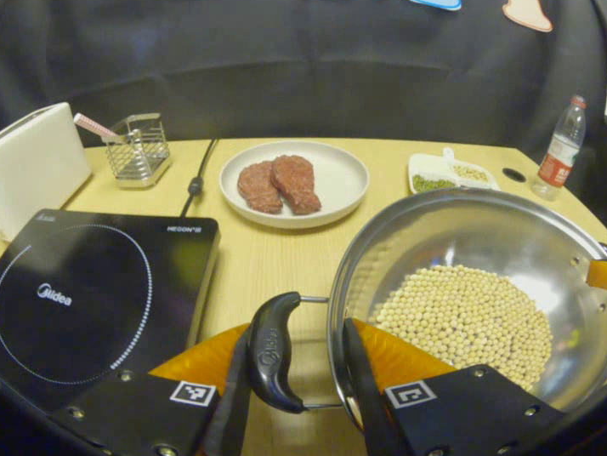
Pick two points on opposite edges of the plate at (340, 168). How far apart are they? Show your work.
True size ≈ 21.5 cm
Edges: (220, 184), (367, 184)
Apparent size = 367 − 220 = 147 px
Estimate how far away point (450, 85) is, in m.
0.52
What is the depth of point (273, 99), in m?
0.54
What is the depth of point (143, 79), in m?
0.47
